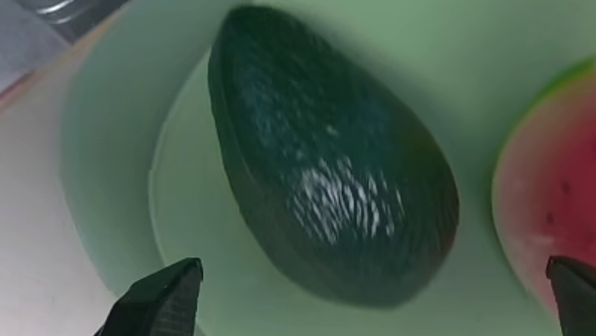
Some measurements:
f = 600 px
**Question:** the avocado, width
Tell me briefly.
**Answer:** 58 mm wide.

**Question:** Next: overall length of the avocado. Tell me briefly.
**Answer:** Somewhere around 87 mm.

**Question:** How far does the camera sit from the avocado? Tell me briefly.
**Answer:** It's 154 mm away.

